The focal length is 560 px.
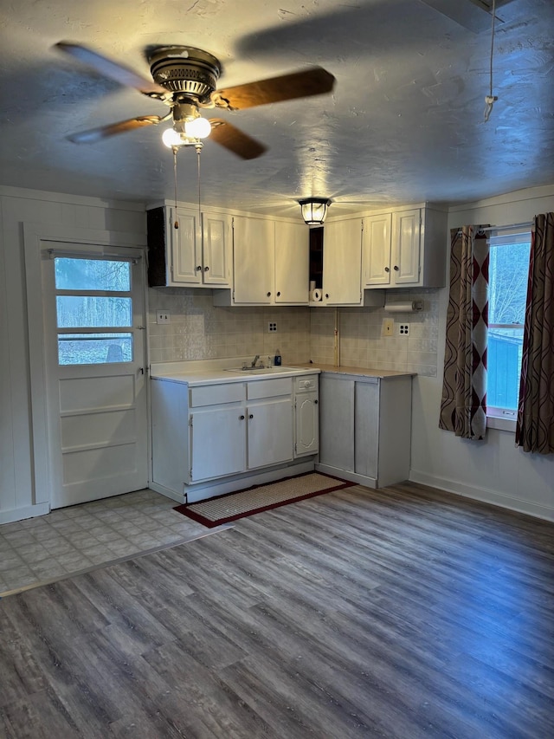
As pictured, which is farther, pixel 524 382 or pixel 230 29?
pixel 524 382

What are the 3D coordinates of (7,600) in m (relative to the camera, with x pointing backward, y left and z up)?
(-2.96, 1.42, -1.21)

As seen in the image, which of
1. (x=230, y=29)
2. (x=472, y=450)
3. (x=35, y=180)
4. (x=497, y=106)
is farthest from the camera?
(x=472, y=450)

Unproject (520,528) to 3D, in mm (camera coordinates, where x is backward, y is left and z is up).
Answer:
(-3908, -1694, -1101)

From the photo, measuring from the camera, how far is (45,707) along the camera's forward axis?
217 cm

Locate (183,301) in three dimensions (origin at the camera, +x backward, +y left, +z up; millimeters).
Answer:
(-4867, 813, 592)

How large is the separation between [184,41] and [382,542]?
3.04 meters

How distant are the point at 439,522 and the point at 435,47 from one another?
3.13 meters

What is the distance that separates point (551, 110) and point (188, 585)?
293cm

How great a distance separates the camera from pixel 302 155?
310 cm

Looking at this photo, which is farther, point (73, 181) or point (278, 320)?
point (278, 320)

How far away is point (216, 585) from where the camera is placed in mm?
3119

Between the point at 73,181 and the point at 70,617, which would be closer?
the point at 70,617

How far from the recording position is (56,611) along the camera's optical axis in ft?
9.38

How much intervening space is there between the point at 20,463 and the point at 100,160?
223 cm

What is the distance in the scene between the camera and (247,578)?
3197mm

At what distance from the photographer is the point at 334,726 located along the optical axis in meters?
2.06

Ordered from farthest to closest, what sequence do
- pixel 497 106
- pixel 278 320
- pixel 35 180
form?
pixel 278 320 > pixel 35 180 > pixel 497 106

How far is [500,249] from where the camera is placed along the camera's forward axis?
4.32m

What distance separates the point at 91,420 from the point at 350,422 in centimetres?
216

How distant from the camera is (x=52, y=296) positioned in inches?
164

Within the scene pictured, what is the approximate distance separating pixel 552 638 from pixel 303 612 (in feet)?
3.84

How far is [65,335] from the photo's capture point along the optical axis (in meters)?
4.26
